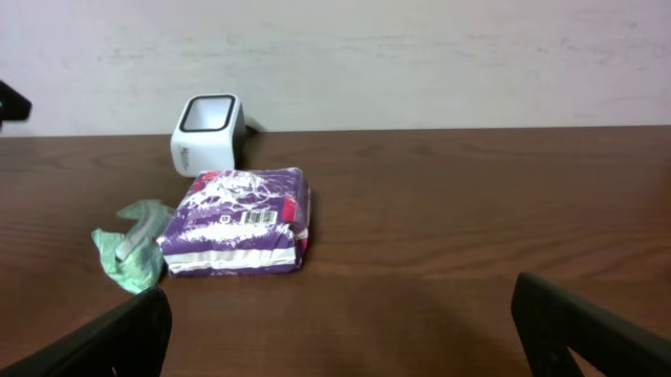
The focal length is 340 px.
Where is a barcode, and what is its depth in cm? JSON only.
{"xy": [255, 216], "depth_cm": 31.2}
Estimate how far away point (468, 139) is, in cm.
56.2
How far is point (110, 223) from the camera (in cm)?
41.1
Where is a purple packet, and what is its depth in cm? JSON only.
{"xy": [236, 230], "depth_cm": 30.2}
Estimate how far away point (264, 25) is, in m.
0.532
